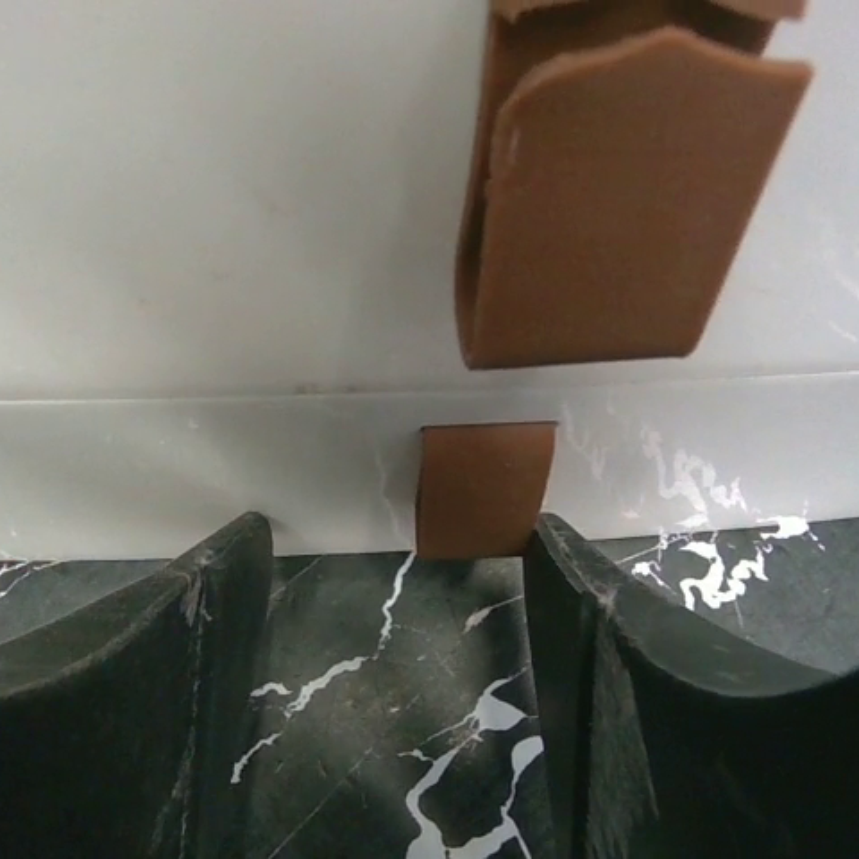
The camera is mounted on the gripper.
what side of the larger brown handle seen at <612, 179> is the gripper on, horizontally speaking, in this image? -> left
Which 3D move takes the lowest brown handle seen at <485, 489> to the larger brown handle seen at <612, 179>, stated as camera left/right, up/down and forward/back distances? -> right by 0.6 cm, then up by 2.9 cm, then back by 6.5 cm
